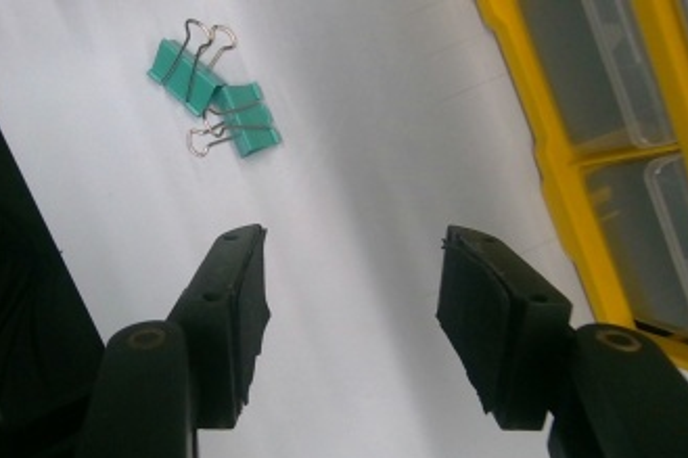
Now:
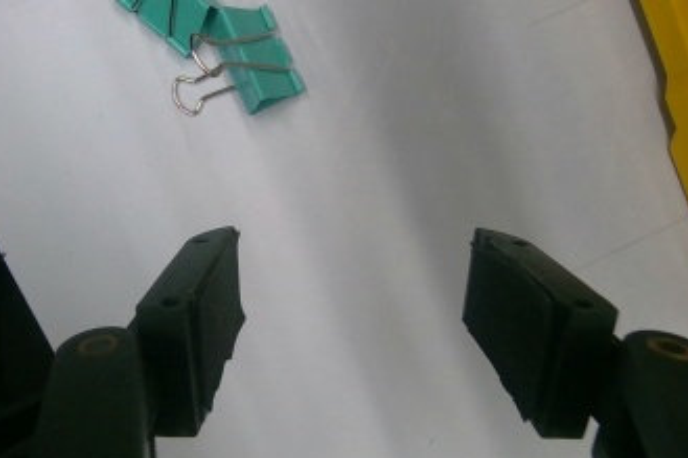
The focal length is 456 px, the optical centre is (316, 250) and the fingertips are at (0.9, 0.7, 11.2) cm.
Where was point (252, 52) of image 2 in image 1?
[244, 117]
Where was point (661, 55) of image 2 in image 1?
[532, 125]
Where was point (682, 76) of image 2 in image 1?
[543, 141]
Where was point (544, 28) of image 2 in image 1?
[452, 102]
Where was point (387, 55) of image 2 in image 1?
[341, 118]
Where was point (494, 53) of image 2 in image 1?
[417, 119]
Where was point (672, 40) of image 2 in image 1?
[536, 117]
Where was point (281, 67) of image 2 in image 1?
[264, 126]
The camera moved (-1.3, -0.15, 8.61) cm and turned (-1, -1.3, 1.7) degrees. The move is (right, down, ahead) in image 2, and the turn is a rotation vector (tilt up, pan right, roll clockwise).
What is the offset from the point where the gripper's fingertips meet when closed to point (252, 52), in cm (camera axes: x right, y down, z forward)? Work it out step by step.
Same point in image 1: (244, 117)
Lens distortion: small
Without the rotation = (244, 117) rotated by (1, 1.3, -1.7) degrees = (250, 111)
Shift in y = 111 - 52 = 59 px
Pixels from centre = 111 - 250 = -139 px
Depth = (focal length * move down - pixels from centre * move ahead) / shift = (456 * (-0.15) - (-139) * 8.61) / 59 = (-68.4 - (-1196.79)) / 59 = 1128.39 / 59 = 19.1 cm
Right of the camera = (x - centre x) * depth / focal length = (252 - 316) * 19.1 / 456 = -2.7 cm
Down from the camera = (y - centre y) * depth / focal length = (52 - 250) * 19.1 / 456 = -8.3 cm
From the fingertips = (right, down, depth) - fingertips = (-2.7, -8.3, 19.1) - (0.9, 0.7, 11.2) = (-3.6, -9.0, 7.9) cm
Between the fingers? no
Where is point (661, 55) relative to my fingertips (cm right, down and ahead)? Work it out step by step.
Same point in image 1: (532, 125)
Lens distortion: small
Without the rotation = (532, 125) rotated by (1, 1.3, -1.7) degrees = (542, 108)
Shift in x = 542 - 661 = -119 px
Pixels from centre = 542 - 316 = 226 px
Depth = (focal length * move right - pixels from centre * move ahead) / shift = (456 * (-1.3) - 226 * 8.61) / (-119) = (-592.8 - 1945.86) / (-119) = -2538.66 / (-119) = 21.3 cm
Right of the camera ~ 16.3 cm
Down from the camera ~ -9.2 cm
From the fingertips = (right, down, depth) - fingertips = (16.3, -9.2, 21.3) - (0.9, 0.7, 11.2) = (15.4, -9.9, 10.1) cm
Between the fingers? no
